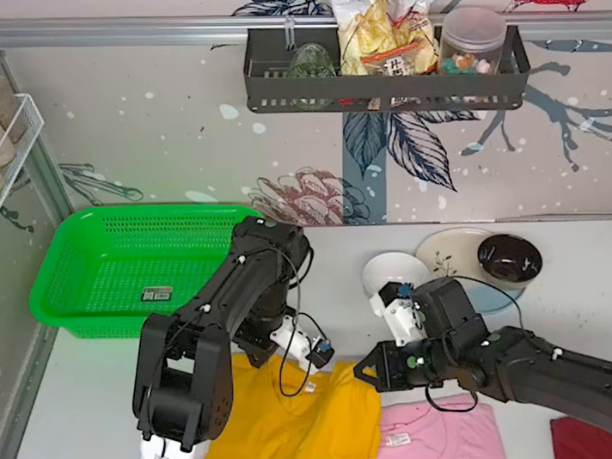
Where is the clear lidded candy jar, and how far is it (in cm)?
(473, 36), 83.2 cm
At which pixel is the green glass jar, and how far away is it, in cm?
(307, 58), 91.5 cm
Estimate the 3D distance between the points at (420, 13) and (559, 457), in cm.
67.5
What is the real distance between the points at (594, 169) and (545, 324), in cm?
35.5
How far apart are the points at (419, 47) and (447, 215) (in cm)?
42.8
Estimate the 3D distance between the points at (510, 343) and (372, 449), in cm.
29.8
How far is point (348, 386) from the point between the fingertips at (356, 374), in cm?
2.1
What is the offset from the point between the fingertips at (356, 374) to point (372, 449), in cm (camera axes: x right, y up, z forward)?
2.3, -10.6, -1.6
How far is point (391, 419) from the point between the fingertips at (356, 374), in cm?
11.4
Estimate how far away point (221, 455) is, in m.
0.927
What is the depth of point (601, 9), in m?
0.965
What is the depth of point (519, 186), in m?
1.240
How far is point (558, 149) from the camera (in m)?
1.188
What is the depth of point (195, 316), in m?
0.667
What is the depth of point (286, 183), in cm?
121.6
